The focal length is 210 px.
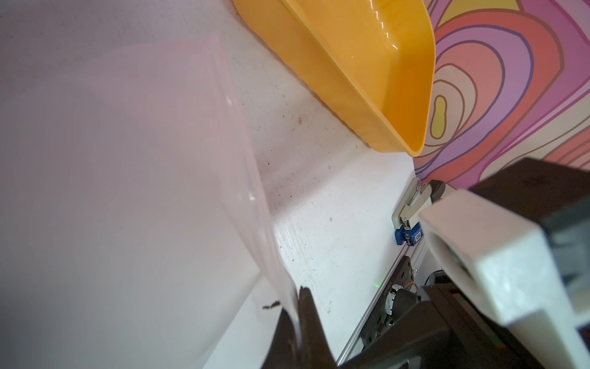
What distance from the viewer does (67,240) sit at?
12.8 centimetres

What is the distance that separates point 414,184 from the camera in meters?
0.479

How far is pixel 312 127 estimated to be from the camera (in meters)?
0.272

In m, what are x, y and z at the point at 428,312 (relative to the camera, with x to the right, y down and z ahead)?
(0.079, 0.074, 0.124)

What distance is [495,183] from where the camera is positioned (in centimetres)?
8.1

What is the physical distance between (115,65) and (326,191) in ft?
0.788

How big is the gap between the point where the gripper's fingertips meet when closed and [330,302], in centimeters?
23.3

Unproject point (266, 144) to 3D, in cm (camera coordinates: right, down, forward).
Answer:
(-3.3, -3.7, 22.4)

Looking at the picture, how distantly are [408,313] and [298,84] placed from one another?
0.238 metres

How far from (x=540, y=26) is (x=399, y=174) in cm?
30.3

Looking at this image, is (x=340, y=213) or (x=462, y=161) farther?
(x=462, y=161)

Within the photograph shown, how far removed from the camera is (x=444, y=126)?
482 millimetres

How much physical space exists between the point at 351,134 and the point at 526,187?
0.265 metres

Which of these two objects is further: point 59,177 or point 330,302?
point 330,302

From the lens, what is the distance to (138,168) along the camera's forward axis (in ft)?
0.494

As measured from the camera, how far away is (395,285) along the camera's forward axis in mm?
400

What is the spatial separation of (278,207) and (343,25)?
0.273 meters

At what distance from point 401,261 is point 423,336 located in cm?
36.5

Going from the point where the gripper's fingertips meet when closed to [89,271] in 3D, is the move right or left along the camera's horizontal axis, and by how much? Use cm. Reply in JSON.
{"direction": "left", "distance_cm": 13.5}

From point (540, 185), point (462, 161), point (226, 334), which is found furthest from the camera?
point (462, 161)

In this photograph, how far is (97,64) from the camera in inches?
5.41

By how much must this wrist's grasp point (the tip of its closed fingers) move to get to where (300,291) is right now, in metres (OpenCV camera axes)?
(0.001, -0.006, -0.007)

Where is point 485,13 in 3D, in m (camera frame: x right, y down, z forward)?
(0.339, -0.281, 0.369)

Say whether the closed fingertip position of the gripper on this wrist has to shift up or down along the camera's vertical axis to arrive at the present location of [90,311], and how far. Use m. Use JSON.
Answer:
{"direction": "down", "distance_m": 0.029}

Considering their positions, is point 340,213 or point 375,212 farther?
point 375,212

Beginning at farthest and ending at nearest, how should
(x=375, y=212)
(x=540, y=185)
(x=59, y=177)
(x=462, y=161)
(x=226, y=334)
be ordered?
(x=462, y=161) > (x=375, y=212) > (x=226, y=334) > (x=59, y=177) > (x=540, y=185)

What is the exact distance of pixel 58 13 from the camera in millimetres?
126
